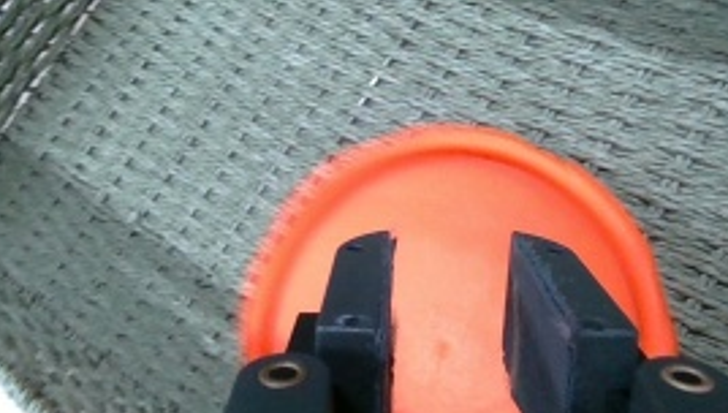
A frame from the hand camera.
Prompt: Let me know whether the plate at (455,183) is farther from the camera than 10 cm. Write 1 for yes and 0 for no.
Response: 1

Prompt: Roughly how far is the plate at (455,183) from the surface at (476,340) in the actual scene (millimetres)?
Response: It comes to 56 mm.

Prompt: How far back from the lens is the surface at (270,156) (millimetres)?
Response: Depth: 273 mm.

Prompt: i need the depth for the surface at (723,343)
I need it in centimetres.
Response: I'd estimate 18.4 cm.

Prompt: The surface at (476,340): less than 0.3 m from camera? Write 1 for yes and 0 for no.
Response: 1

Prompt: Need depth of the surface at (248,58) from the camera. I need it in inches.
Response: Approximately 11.8 in.

